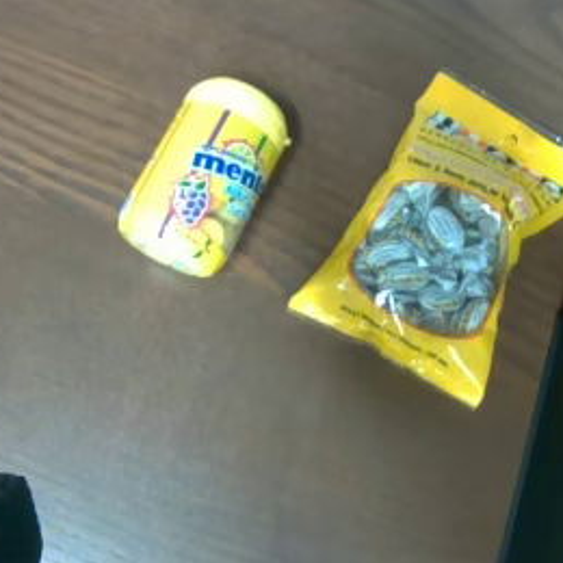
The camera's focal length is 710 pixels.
From where this photo was taken, how far away is the small yellow can? -> I'd estimate 33.4 centimeters.
From where this photo was taken, how far away is the yellow snack packet seen at (486,178)? -> I'd estimate 38.7 centimeters.
the small yellow can how wide -> It measures about 5.6 centimeters.
